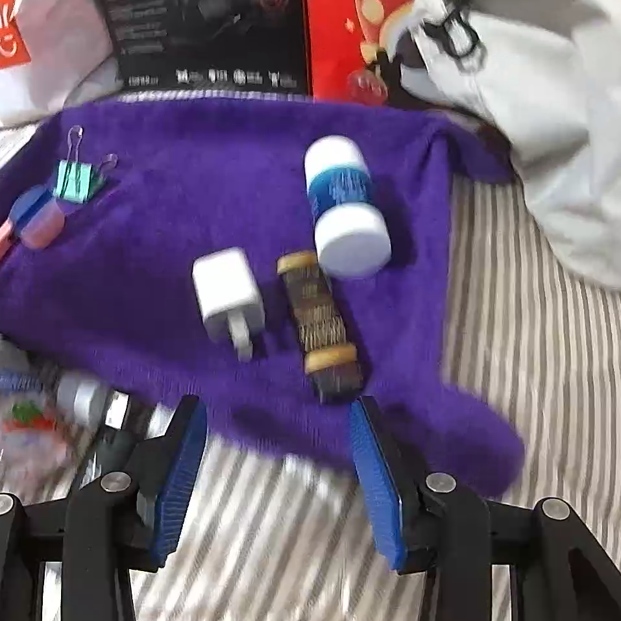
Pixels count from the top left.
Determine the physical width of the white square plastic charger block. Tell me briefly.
About 2.6 cm.

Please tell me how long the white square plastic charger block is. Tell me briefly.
close to 5.1 cm

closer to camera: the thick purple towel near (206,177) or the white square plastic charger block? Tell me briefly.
the white square plastic charger block

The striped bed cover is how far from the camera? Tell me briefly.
Looks like 12.9 cm.

